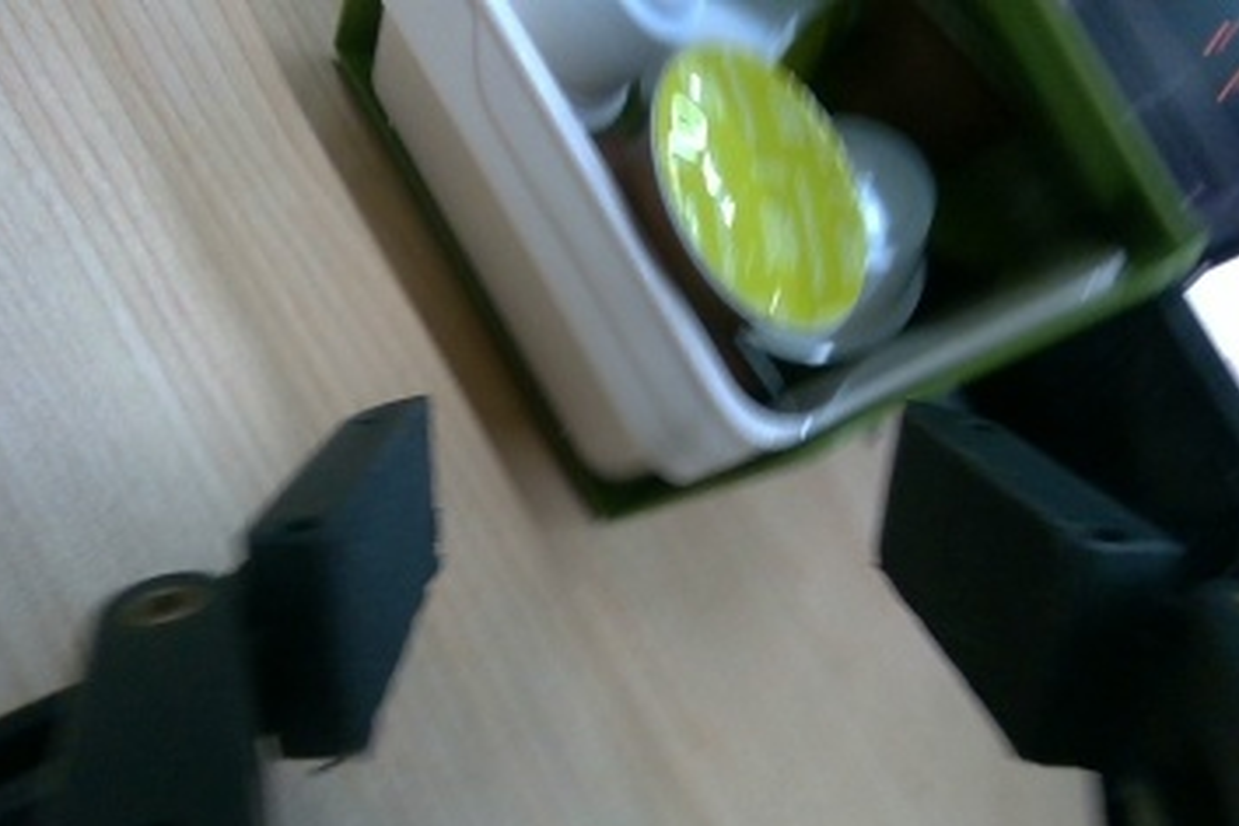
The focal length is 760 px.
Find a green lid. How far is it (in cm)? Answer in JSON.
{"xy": [757, 183], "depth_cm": 13.3}
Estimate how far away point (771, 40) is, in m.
0.150
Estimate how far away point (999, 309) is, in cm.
13.7
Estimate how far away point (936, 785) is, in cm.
30.0
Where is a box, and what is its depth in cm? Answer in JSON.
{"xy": [659, 428], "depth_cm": 14.1}
